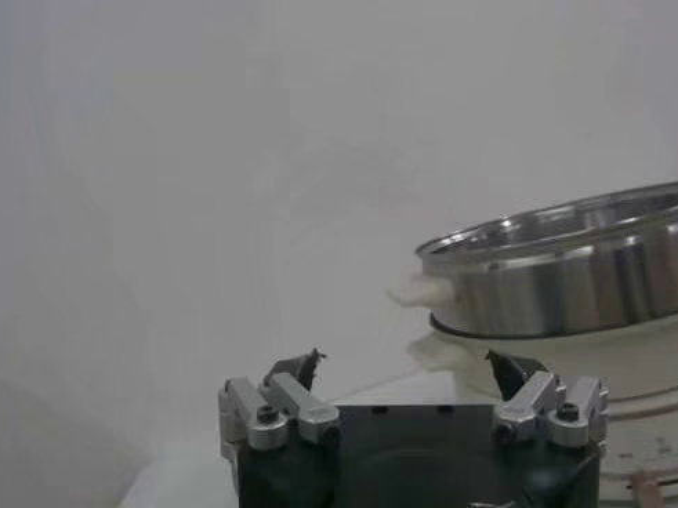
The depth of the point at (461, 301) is 34.9cm.
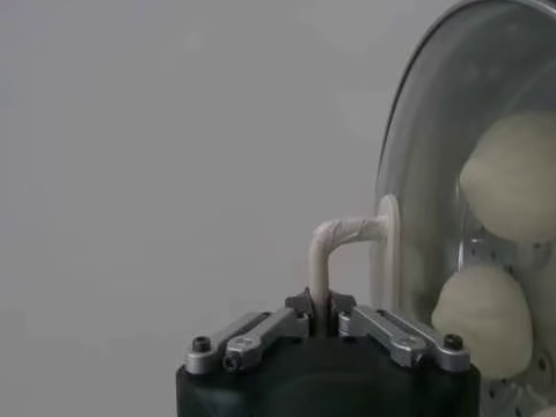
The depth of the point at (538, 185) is 18.8cm.
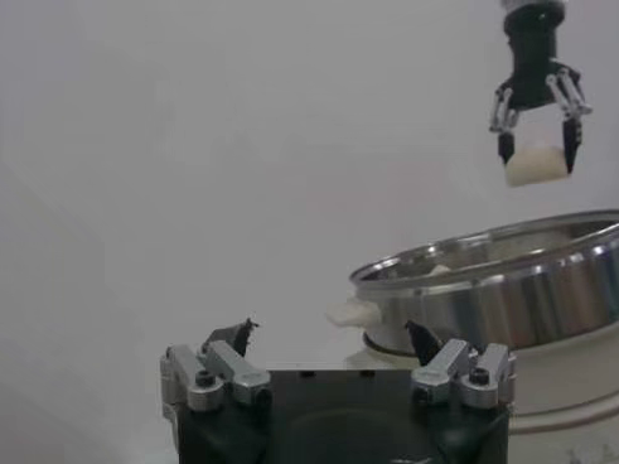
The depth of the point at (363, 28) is 77.7cm.
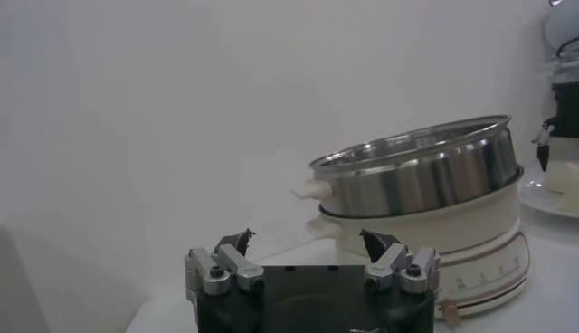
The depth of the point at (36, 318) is 61.9cm.
